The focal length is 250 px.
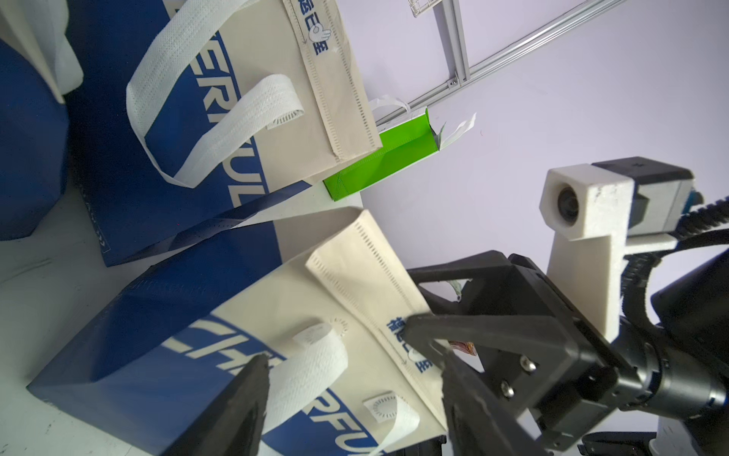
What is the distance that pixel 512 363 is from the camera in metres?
0.148

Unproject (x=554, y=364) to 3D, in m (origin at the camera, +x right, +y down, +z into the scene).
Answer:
(0.098, 0.066, 0.128)

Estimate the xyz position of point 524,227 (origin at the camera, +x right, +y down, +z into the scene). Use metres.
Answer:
(0.439, 0.006, 0.675)

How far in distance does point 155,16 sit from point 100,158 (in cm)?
11.6

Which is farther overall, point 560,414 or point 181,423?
point 181,423

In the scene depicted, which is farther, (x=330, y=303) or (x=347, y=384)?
(x=347, y=384)

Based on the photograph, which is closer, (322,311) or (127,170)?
(322,311)

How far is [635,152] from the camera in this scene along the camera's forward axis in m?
0.586

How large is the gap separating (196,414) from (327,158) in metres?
0.183

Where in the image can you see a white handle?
(316, 355)

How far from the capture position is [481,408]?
0.225ft

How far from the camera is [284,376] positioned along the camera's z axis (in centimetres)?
14.0

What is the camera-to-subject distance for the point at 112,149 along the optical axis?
21.0 centimetres

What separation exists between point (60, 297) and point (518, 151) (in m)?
0.866

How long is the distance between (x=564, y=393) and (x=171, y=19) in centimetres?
34.1

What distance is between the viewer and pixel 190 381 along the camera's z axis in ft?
0.499

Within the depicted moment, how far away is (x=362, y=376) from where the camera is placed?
0.547ft

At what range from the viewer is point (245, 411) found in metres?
0.076
